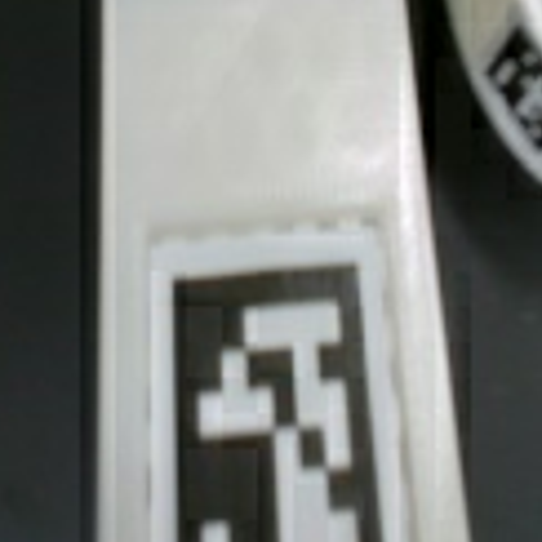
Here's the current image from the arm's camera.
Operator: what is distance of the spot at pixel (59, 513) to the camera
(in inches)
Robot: Maybe 7.0 in.
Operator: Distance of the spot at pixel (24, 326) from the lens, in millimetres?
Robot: 182 mm from the camera.
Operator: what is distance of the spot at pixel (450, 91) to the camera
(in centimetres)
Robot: Somewhere near 20.7 cm.
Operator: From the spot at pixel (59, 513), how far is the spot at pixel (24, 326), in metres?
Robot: Just about 0.029 m.
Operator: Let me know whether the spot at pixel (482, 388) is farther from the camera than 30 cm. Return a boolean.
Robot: False
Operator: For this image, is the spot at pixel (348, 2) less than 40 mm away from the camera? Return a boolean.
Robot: False
